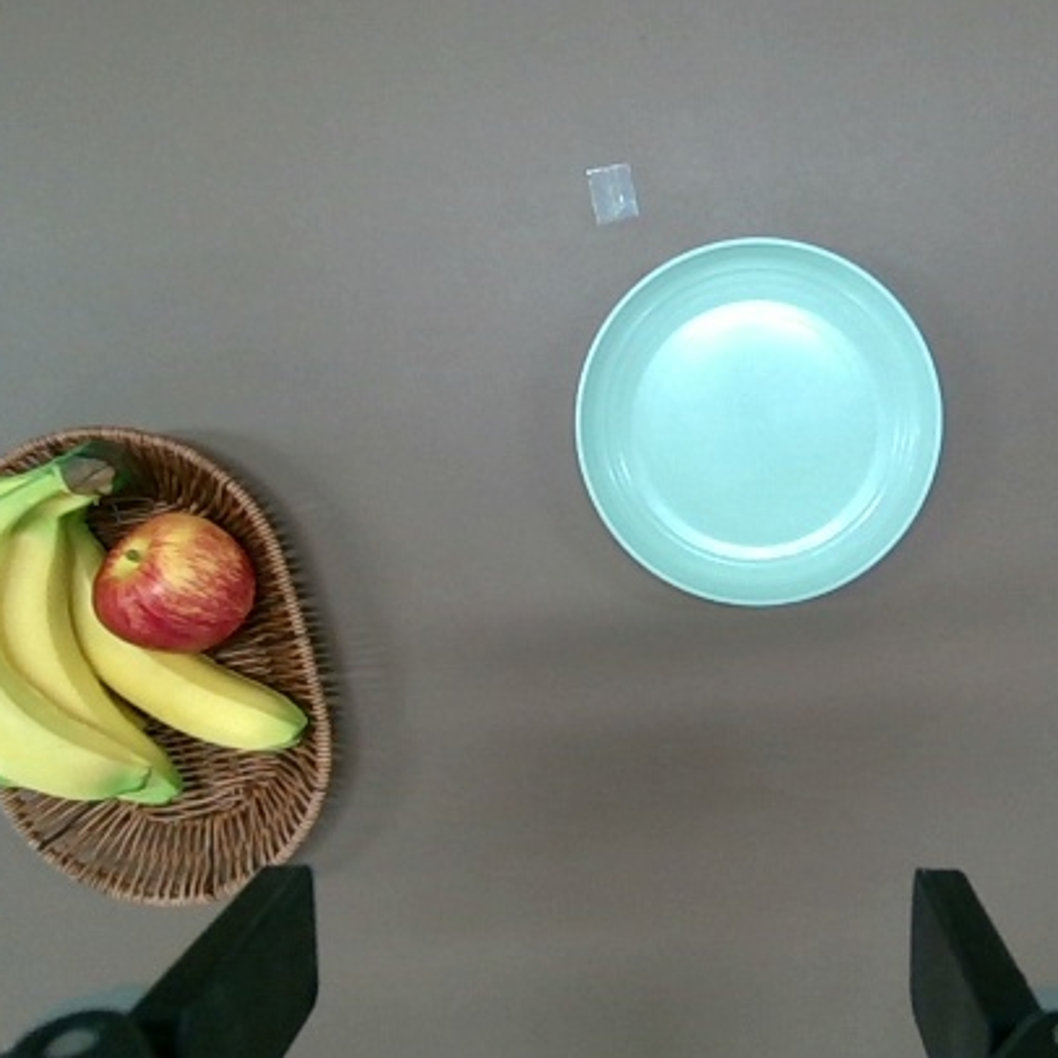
Scanned at equal distance, which of the pale mint-green plate @ column 762, row 413 or the red-yellow apple would fill more pixels of a time-of-flight sensor's image?
the pale mint-green plate

Does dragging the pale mint-green plate @ column 762, row 413 rightward take it away from the middle of the image?
yes

From which side should air be blown at the pale mint-green plate @ column 762, row 413 to move it toward the photo's middle, left or right?
right

Which word should not go in the gap of 'in real life, the red-yellow apple is ___ than the pale mint-green plate @ column 762, row 413', smaller or bigger?
bigger

